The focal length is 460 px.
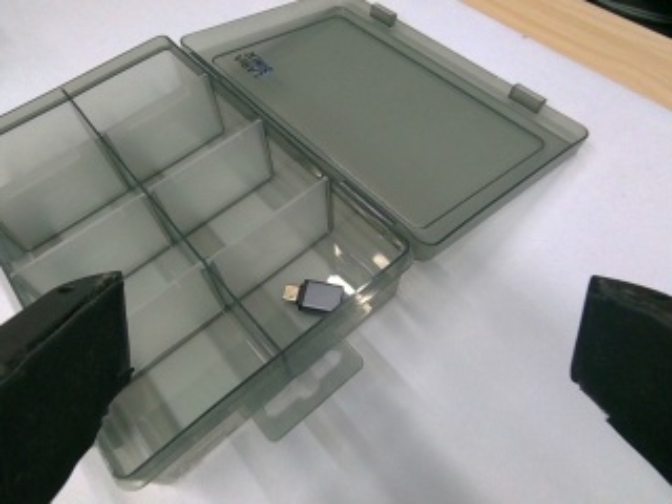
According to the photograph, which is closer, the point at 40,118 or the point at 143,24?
the point at 40,118

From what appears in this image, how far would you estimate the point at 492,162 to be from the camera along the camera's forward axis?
25.0cm

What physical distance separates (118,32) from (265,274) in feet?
0.804

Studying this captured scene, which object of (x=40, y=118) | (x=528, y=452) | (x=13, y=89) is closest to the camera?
(x=528, y=452)

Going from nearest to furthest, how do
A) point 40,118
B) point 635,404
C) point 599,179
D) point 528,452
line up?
point 635,404 < point 528,452 < point 40,118 < point 599,179

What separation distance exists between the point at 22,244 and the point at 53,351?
199 millimetres

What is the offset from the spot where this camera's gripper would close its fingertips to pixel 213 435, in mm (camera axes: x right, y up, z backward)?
(-45, -60, -48)

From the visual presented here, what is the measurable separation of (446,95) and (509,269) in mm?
117

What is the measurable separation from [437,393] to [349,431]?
0.040m

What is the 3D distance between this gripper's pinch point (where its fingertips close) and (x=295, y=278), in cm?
10.8

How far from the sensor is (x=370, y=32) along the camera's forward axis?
31.0 cm

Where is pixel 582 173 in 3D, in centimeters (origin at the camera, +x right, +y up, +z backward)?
(13.0, 4.2, -25.1)

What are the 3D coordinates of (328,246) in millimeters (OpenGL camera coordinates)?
(-4, 3, -226)

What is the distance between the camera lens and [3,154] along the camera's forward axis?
21.6 centimetres

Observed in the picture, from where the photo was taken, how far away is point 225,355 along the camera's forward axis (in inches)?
7.78

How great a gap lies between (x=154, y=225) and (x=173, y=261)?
0.071 ft

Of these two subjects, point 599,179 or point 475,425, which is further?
point 599,179

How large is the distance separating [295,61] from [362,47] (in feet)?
0.155

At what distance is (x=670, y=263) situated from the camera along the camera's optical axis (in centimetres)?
22.0

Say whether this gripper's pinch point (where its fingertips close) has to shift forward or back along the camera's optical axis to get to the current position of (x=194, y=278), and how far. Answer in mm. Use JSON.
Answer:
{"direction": "forward", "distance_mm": 63}

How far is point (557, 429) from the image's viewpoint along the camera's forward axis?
0.605 ft

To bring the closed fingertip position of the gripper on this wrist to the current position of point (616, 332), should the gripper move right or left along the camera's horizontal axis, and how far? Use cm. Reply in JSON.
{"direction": "right", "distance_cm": 4.7}

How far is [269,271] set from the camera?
21.4 cm

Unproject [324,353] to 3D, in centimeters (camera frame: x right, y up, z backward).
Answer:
(-0.4, -3.6, -16.4)

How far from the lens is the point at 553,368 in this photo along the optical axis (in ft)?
0.647

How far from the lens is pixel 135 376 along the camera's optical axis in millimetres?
193

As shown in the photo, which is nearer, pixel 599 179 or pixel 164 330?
pixel 164 330
